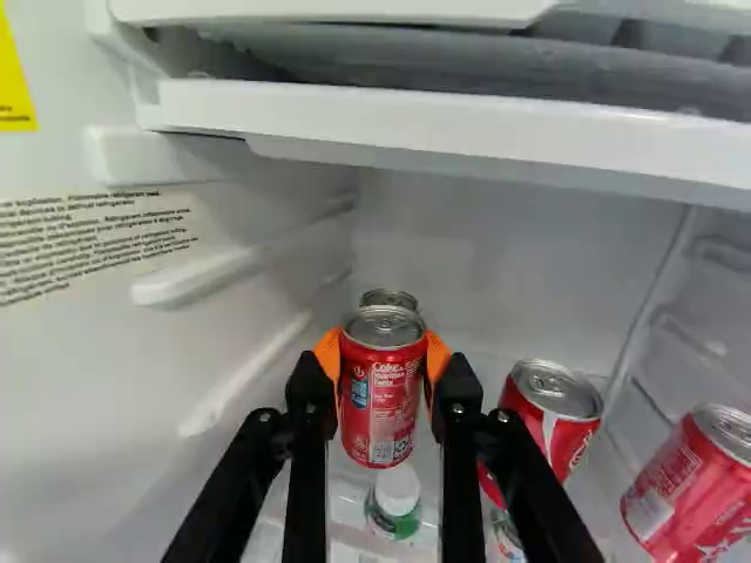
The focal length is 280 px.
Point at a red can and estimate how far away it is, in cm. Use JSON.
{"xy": [384, 343], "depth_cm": 15.5}
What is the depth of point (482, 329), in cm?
39.4
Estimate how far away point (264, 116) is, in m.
0.09
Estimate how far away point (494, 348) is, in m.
0.40
